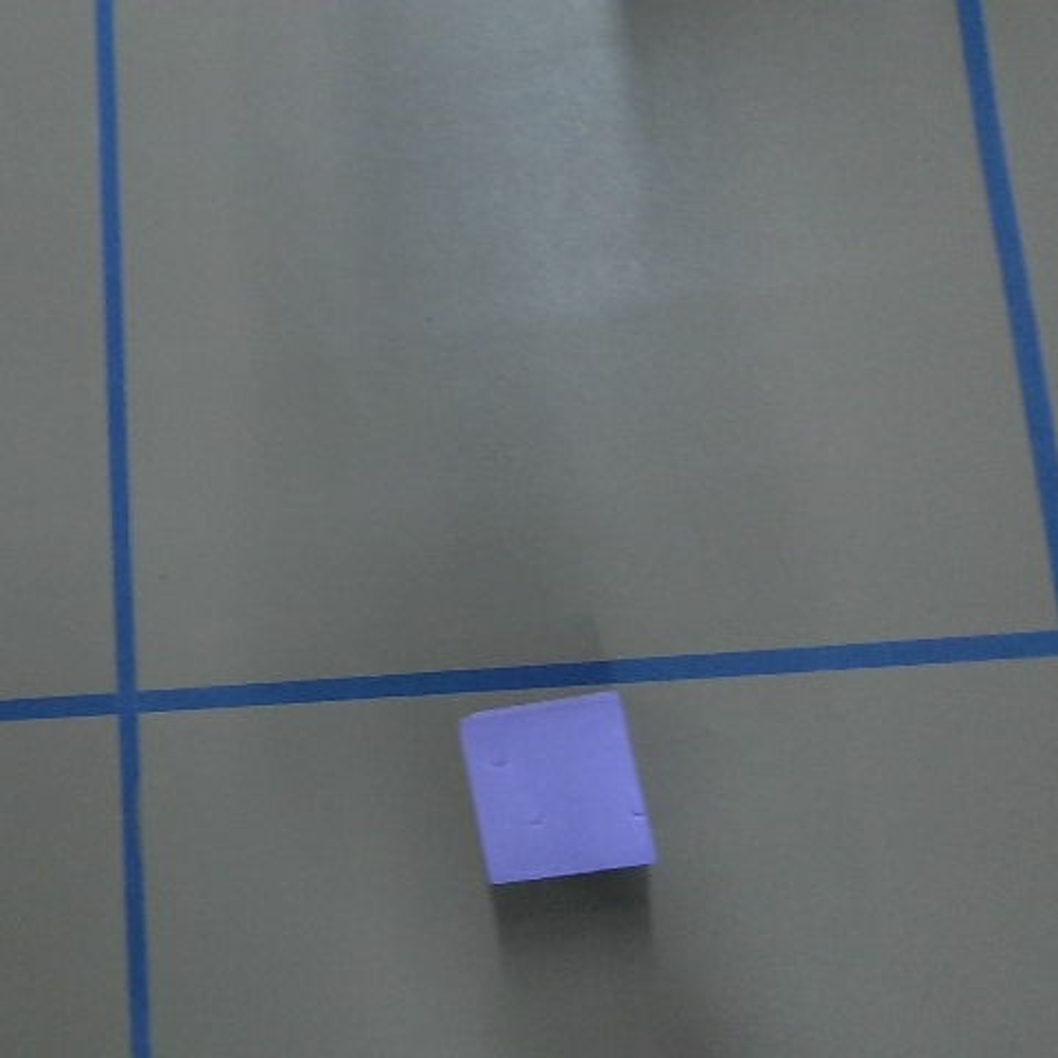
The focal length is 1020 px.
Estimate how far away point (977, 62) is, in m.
0.444
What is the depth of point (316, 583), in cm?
47.7
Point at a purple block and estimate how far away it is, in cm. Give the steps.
Location: (556, 792)
Opposite edges: (541, 703), (573, 874)
Apparent size = sqrt((573 - 541)**2 + (874 - 703)**2) = 174 px
Real size ~ 6.7 cm
Depth = focal length * real size / apparent size = 1020 * 6.7 / 174 = 39.3 cm
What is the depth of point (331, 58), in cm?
50.6
